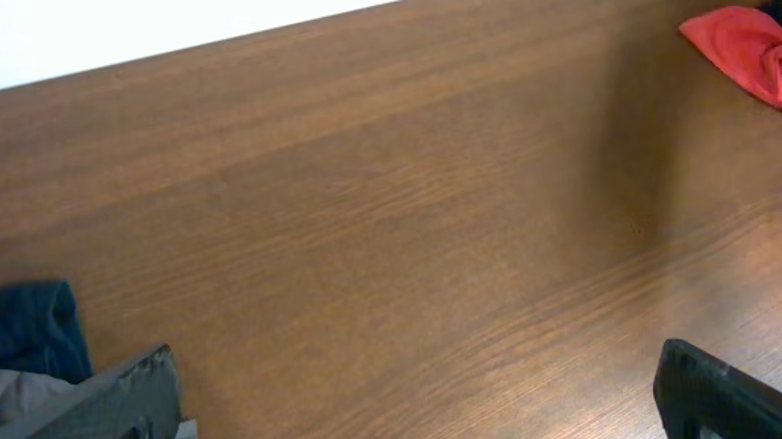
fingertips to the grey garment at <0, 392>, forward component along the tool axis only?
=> 152 mm or so.
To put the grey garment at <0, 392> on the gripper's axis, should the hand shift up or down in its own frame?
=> Shift down.
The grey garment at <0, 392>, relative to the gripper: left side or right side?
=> Left, that's it.
